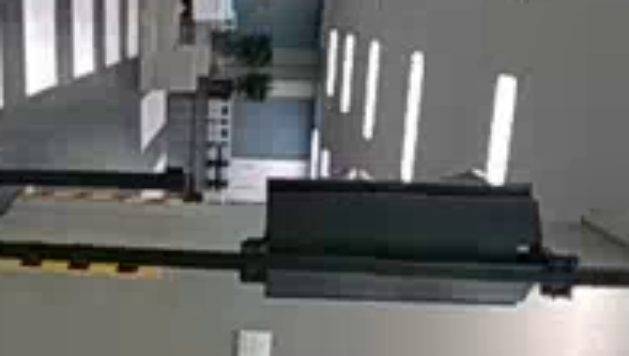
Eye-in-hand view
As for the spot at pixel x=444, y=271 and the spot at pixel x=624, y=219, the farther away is the spot at pixel x=624, y=219.
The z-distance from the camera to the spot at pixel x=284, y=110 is 42 ft.
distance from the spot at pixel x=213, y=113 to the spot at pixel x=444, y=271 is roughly 35 ft
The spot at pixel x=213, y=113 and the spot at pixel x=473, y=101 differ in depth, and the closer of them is the spot at pixel x=473, y=101.
